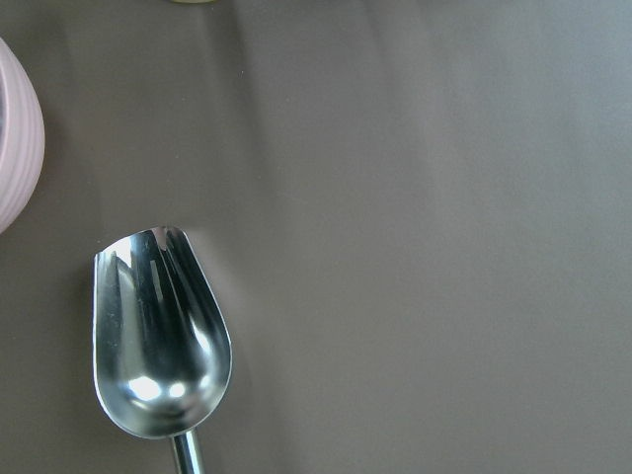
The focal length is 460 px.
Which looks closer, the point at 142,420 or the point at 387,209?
the point at 142,420

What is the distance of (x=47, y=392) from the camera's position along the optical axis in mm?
353

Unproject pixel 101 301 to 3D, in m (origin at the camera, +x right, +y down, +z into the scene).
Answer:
(-0.155, 0.048, 0.328)

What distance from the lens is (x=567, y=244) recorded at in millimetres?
348

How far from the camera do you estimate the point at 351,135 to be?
354 millimetres

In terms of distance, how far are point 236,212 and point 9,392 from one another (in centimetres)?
22.5

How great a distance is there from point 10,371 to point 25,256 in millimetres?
91

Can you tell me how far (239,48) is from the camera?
1.173 ft

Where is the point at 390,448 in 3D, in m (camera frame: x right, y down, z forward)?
(0.056, 0.162, 0.346)

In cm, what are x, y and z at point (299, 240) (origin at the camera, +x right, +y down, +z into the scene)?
(-1.4, 0.4, 35.2)

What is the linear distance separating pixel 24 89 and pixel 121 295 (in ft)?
0.491

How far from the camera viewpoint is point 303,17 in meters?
0.357

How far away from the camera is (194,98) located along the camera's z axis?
35.7 centimetres

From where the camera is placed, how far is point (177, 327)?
1.078 feet

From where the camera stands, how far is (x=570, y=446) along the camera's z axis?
1.128 feet

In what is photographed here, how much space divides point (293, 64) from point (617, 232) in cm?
28.0

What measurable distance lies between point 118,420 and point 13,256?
0.519 ft

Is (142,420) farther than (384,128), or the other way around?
(384,128)

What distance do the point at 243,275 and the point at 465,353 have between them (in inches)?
7.08

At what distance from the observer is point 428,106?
35.3cm
